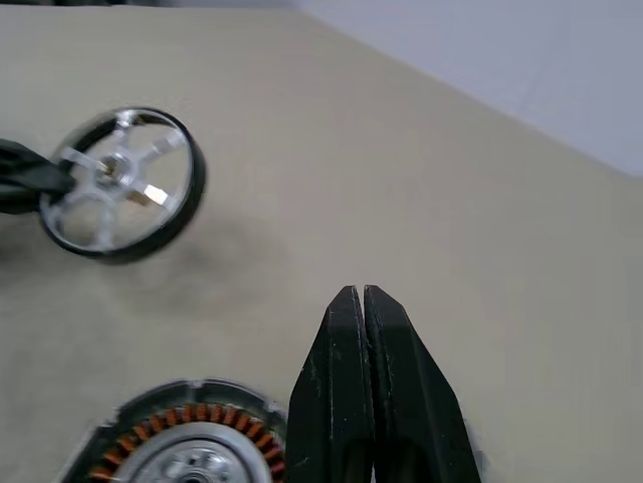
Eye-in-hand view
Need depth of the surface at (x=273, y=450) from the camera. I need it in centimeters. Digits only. 15.1
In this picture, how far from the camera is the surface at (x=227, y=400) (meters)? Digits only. 0.165
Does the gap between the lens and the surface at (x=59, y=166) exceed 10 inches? Nope.
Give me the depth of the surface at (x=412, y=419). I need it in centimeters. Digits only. 6.2
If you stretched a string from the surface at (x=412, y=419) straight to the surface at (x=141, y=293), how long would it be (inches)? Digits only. 7.9
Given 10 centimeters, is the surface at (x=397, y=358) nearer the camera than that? Yep.
